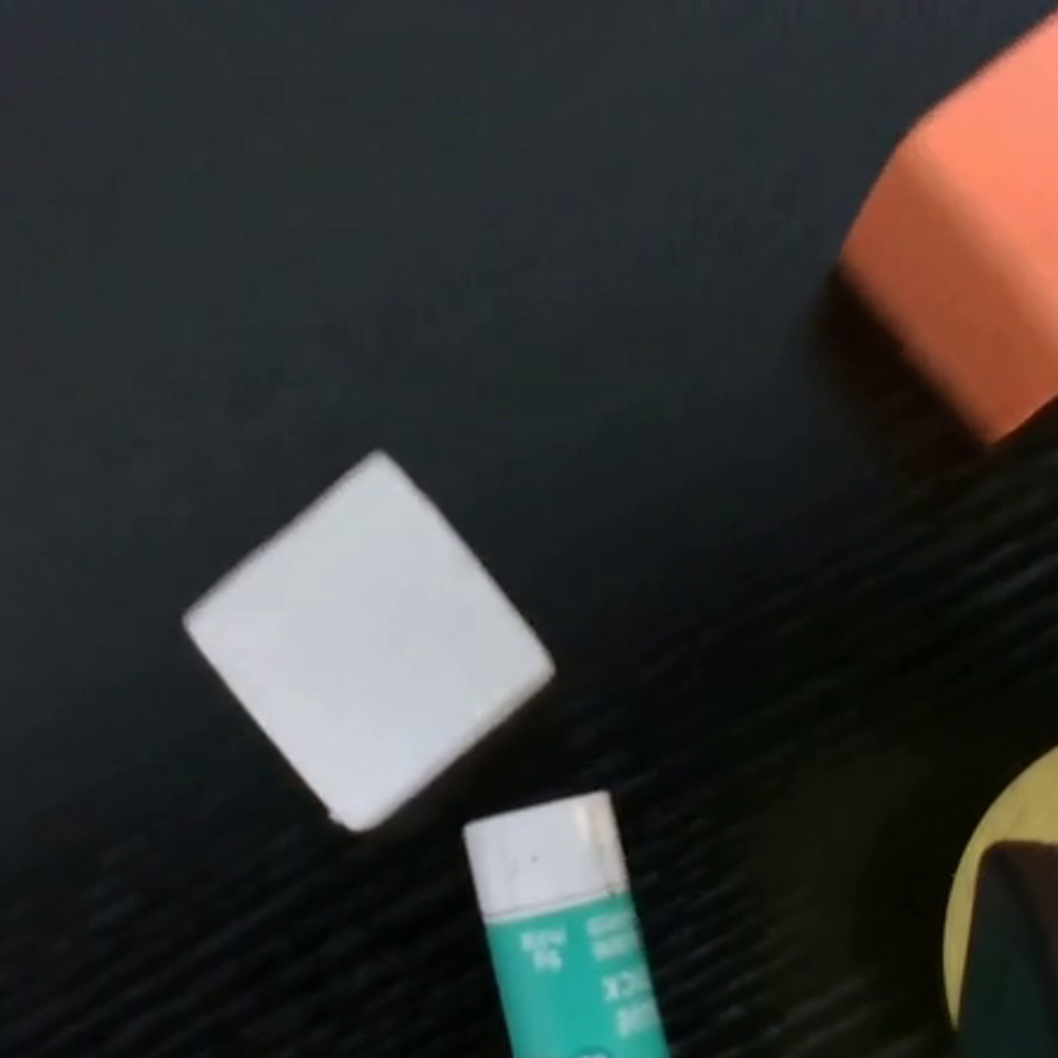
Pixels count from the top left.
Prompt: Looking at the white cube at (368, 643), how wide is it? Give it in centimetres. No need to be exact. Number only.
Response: 4

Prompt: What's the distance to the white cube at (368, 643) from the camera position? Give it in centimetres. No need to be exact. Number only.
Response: 22

